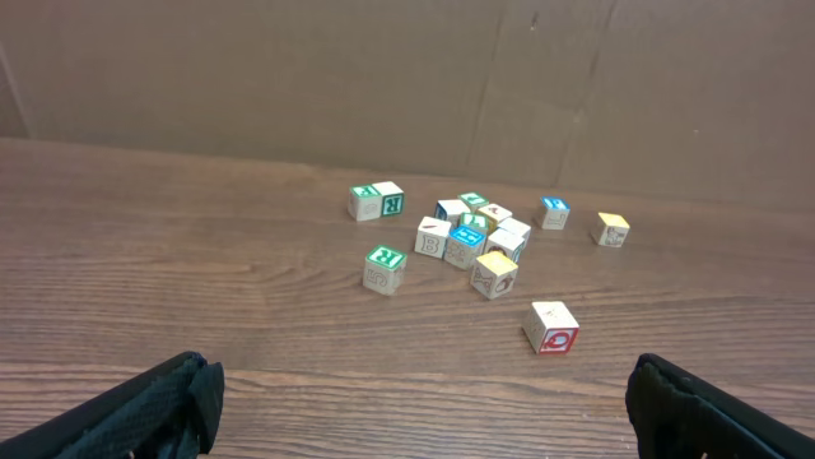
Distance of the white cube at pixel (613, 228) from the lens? About 498 millimetres.
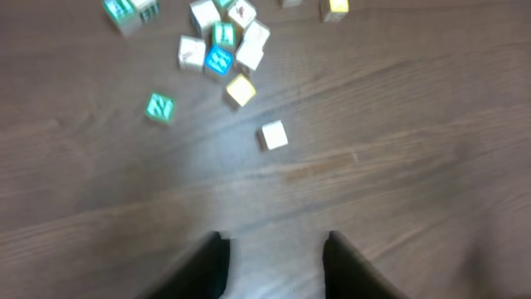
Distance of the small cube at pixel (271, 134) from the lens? About 368 millimetres.
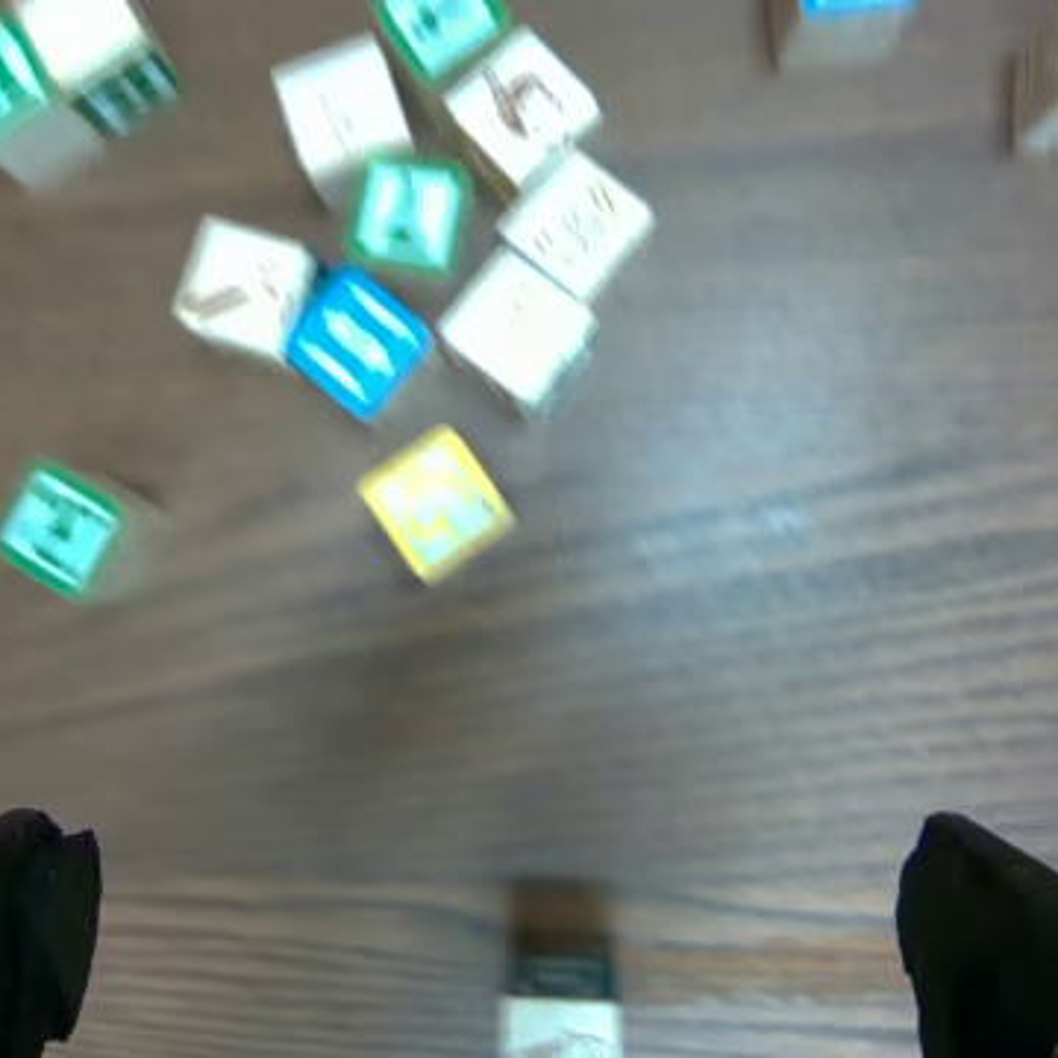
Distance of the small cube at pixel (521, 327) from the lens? About 251 millimetres.
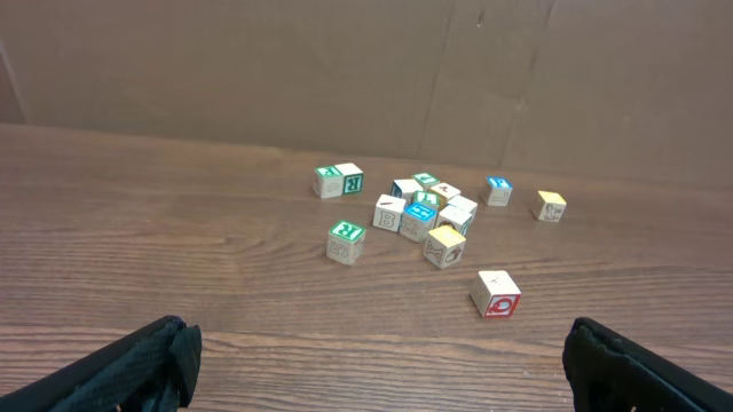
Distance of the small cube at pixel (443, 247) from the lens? About 380 millimetres.
